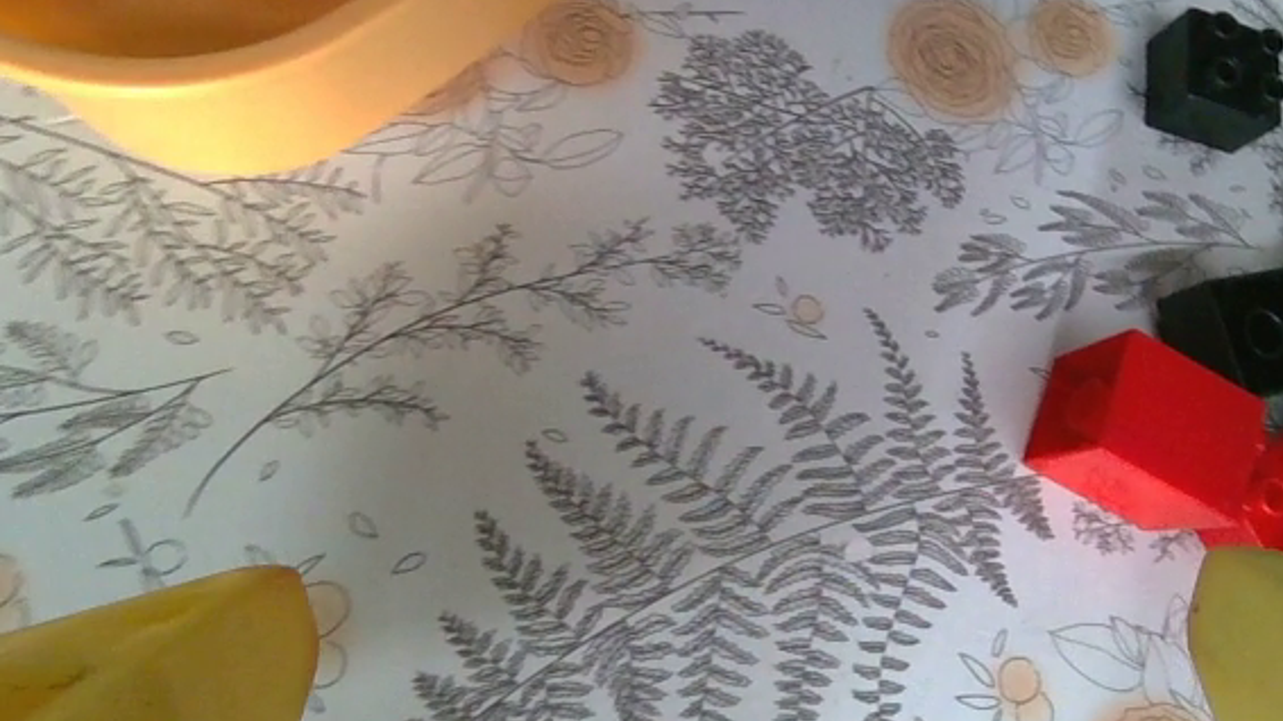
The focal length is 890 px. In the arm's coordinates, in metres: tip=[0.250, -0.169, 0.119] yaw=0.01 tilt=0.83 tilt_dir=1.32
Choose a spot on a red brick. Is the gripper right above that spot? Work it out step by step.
Red brick: pixel (1143, 429)
Where the gripper would land: (619, 602)
Offset right in the image: about 0.112 m
Offset up in the image: about 0.035 m
Image right, in the arm's axes = (cos(yaw), sin(yaw)) = (cos(0.01), sin(0.01)) = (1.000, 0.010)
Image up, in the arm's axes = (-sin(yaw), cos(yaw)) = (-0.010, 1.000)
Move = offset right * image right + offset up * image up = 0.112 * (1.000, 0.010) + 0.035 * (-0.010, 1.000) = (0.112, 0.036) m
Goal = tip + move = (0.250, -0.169) + (0.112, 0.036) = (0.362, -0.133) m
Length of the move = sqrt(0.112^2 + 0.036^2) = 0.118 m
Lined up (within 0.02 m)? 0.118 >= 0.02, so no
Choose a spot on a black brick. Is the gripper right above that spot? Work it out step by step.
Black brick: pixel (1213, 78)
Where the gripper would land: (619, 602)
Offset right in the image: about 0.158 m
Offset up in the image: about 0.135 m
Image right, in the arm's axes = (cos(yaw), sin(yaw)) = (cos(0.01), sin(0.01)) = (1.000, 0.010)
Image up, in the arm's axes = (-sin(yaw), cos(yaw)) = (-0.010, 1.000)
Move = offset right * image right + offset up * image up = 0.158 * (1.000, 0.010) + 0.135 * (-0.010, 1.000) = (0.157, 0.137) m
Goal = tip + move = (0.250, -0.169) + (0.157, 0.137) = (0.407, -0.032) m
Length of the move = sqrt(0.157^2 + 0.137^2) = 0.208 m
Lined up (within 0.02 m)? 0.208 >= 0.02, so no
